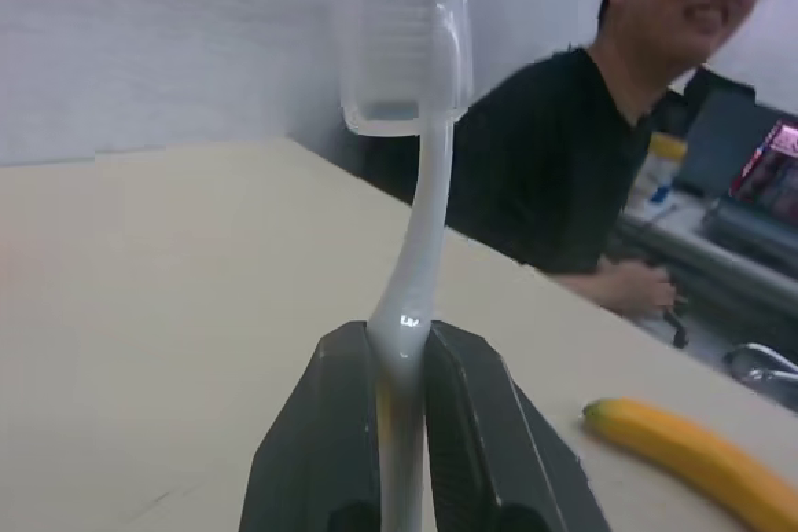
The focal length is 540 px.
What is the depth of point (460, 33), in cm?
10.6
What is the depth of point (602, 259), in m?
0.93
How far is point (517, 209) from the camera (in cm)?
89.1
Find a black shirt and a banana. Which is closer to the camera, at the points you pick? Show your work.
Black shirt: pixel (544, 156), depth ≈ 87.8 cm
Banana: pixel (702, 457), depth ≈ 38.4 cm
Depths: 38.4 < 87.8
Answer: banana
